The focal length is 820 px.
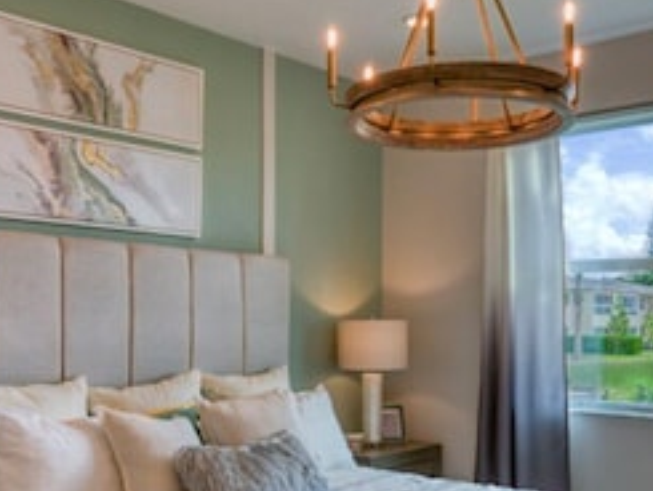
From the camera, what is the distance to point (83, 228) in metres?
3.57

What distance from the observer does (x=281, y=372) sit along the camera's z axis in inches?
158

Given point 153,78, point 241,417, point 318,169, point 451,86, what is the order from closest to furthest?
point 451,86 < point 241,417 < point 153,78 < point 318,169

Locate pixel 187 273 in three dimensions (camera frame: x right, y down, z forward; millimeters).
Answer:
(-647, 138, 3795)

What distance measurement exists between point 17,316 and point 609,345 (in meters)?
2.92

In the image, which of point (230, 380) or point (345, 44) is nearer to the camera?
point (230, 380)

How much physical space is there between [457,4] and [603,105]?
3.27 feet

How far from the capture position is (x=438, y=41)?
14.3 ft

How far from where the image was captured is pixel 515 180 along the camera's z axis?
4461 millimetres

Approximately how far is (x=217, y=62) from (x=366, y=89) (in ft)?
7.22

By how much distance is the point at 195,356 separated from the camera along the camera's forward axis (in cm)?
381

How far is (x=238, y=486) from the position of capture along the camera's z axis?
2710 millimetres

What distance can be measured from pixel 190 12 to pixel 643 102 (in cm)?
224

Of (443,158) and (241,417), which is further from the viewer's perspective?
(443,158)

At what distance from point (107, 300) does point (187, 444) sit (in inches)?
32.9

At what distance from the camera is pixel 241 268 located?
4.06 meters

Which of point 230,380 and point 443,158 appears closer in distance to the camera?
point 230,380

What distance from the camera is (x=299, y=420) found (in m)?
3.42

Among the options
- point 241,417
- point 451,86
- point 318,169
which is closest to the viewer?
point 451,86

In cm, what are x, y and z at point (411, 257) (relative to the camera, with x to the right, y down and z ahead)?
(51, 9, 499)

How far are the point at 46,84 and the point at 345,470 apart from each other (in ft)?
6.80

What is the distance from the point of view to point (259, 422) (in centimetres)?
320

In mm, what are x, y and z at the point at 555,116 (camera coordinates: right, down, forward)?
(663, -366, 2451)
